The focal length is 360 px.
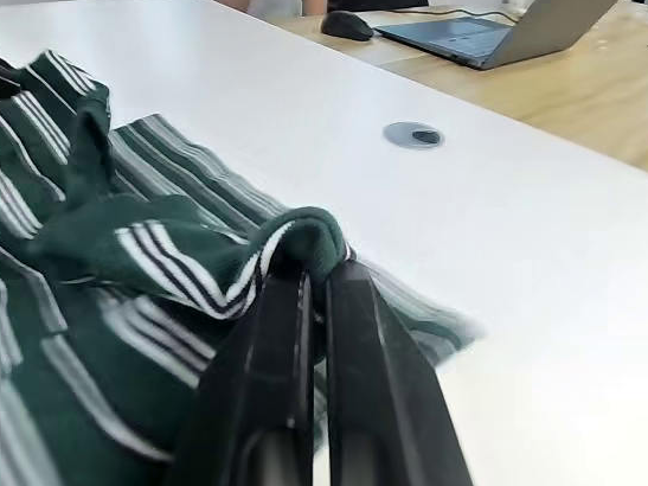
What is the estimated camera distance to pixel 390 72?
0.476m

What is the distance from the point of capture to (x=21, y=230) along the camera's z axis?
0.639ft

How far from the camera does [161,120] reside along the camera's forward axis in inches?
12.91

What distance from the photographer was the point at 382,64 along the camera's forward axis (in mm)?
543

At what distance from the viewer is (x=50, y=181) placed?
0.227 metres

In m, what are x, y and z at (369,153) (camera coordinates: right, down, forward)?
(0.039, -0.078, 0.320)

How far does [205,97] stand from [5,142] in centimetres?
18.8

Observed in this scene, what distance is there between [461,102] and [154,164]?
1.088 feet

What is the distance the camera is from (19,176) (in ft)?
0.744

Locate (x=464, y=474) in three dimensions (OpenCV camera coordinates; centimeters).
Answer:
(2.0, 3.3, 5.1)

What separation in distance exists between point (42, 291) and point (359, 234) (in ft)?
0.572

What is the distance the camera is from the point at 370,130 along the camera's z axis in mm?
353

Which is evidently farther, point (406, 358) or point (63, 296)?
point (63, 296)

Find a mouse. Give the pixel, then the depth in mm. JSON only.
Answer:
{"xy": [346, 26], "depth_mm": 659}

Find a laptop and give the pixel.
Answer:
[518, 17]

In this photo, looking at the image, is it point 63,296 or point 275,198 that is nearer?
point 63,296

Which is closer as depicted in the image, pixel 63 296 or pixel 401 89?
pixel 63 296

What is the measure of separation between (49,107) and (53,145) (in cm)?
4.7

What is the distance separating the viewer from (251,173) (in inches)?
10.84
